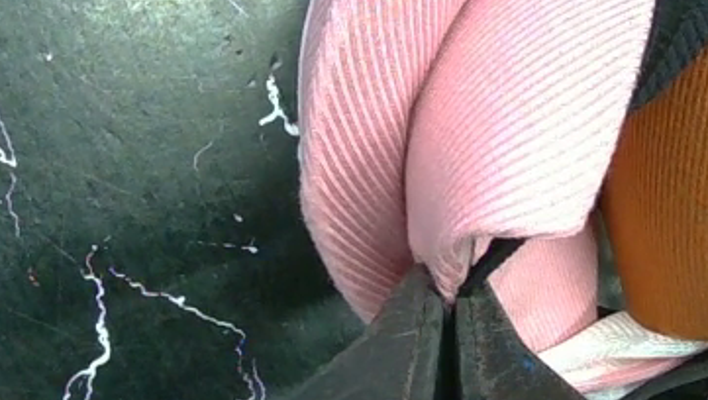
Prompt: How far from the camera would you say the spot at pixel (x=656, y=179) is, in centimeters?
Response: Around 15.2 cm.

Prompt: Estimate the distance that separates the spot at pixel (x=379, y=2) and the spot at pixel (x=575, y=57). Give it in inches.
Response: Around 1.2 in.

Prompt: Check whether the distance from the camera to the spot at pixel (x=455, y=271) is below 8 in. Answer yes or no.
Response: Yes.

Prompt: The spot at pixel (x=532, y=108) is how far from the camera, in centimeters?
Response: Around 12.0 cm.

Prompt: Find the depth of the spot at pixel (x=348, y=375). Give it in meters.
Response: Around 0.097 m.

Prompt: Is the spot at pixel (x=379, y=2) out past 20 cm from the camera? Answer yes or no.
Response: No.

